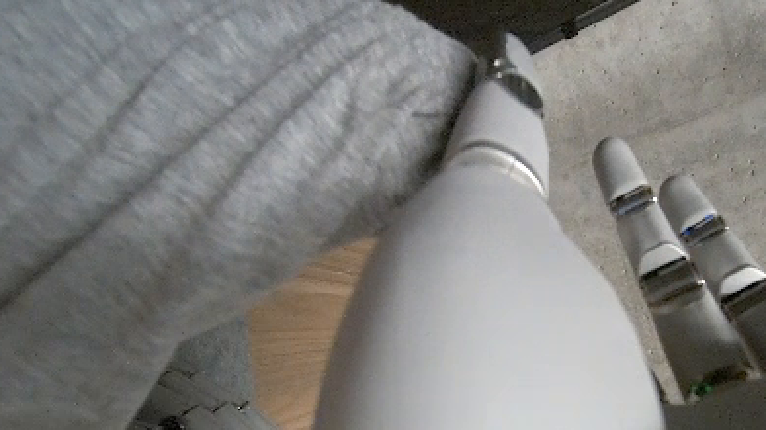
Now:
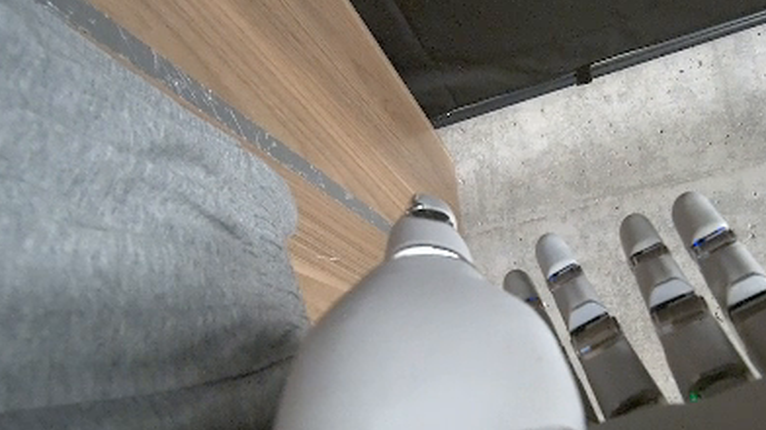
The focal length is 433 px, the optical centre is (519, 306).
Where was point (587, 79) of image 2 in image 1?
[573, 32]
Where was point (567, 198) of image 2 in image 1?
[567, 155]
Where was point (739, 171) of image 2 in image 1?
[737, 105]
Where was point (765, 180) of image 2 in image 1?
[764, 112]
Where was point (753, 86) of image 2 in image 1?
[751, 10]
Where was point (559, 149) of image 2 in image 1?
[556, 105]
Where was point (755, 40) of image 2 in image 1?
out of view
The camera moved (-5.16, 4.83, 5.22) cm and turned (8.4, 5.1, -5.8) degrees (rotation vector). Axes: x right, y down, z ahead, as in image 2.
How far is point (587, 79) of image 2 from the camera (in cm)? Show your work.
Match in image 1: (573, 32)
Lens distortion: small, but non-square pixels can throw off triangulation
Estimated depth ≈ 71.1 cm
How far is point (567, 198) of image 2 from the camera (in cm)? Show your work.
Match in image 1: (567, 155)
Lens distortion: small, but non-square pixels can throw off triangulation
Estimated depth ≈ 78.7 cm
